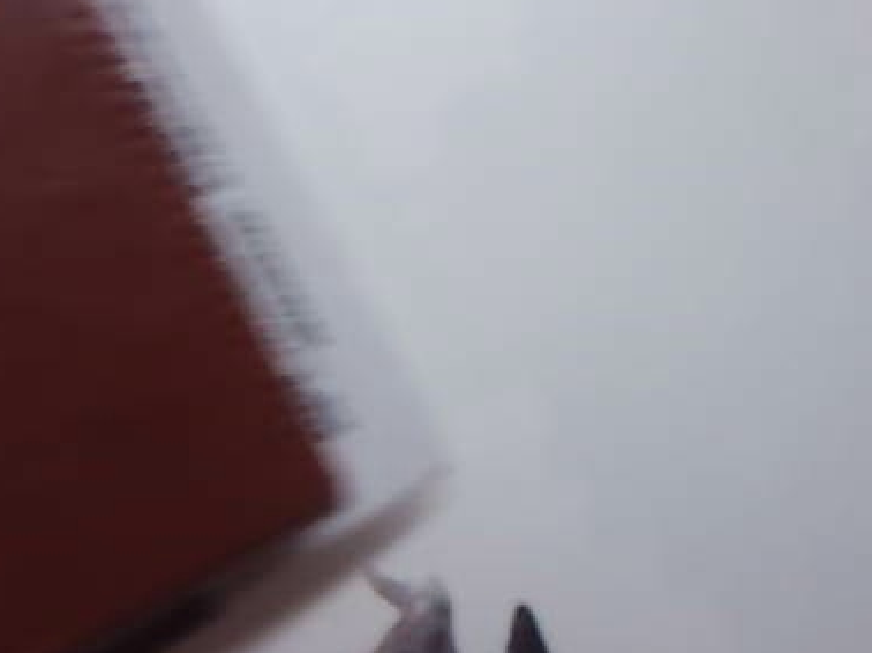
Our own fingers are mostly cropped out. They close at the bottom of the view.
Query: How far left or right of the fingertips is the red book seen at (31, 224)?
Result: left 7.2 cm
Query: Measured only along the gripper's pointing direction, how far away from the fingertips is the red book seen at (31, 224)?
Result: approximately 7.1 cm
